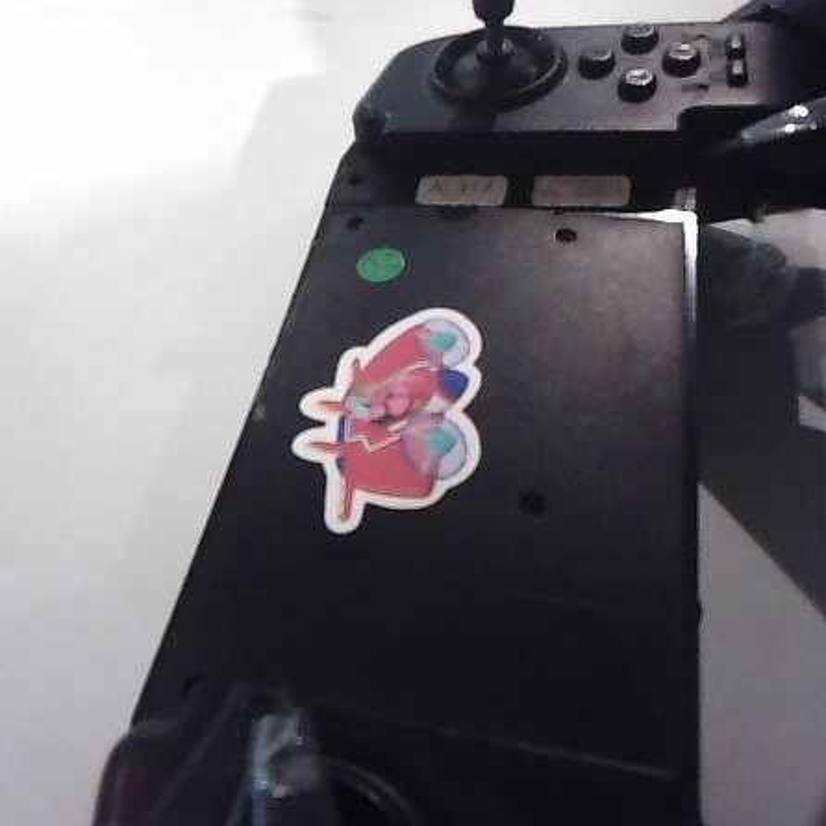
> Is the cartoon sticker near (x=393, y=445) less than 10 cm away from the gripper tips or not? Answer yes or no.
Yes.
